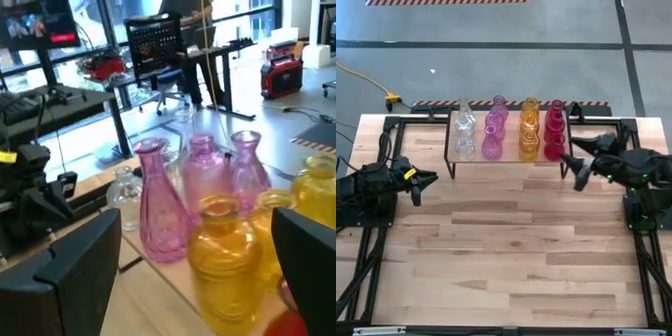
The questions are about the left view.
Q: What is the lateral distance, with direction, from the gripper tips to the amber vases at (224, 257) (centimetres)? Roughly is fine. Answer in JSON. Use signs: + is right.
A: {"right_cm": 3}
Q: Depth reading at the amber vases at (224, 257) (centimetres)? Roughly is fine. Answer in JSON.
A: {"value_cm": 23}
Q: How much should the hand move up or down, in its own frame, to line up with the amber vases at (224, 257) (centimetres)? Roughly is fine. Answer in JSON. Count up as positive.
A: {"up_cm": -9}
